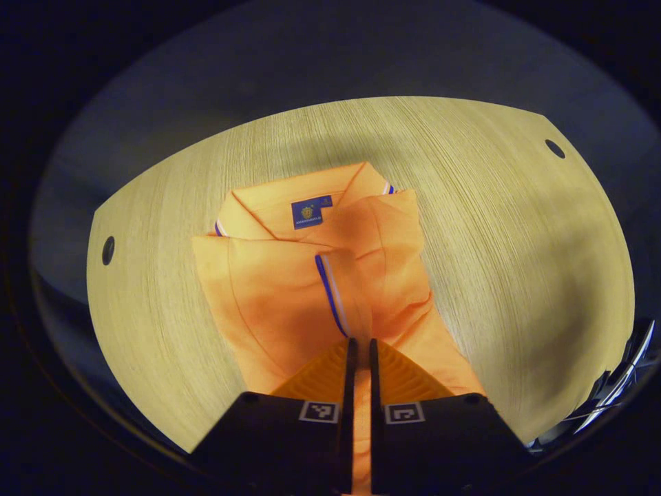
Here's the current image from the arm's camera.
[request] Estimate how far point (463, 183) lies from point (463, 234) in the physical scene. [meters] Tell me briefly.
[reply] It's about 0.075 m.
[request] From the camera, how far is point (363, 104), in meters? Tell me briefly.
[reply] Estimated at 0.275 m.
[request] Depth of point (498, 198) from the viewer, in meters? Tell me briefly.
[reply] Roughly 0.203 m.
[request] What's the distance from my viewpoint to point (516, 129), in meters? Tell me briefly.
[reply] Maybe 0.237 m.
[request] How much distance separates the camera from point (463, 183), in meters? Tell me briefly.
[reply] 0.214 m or so.
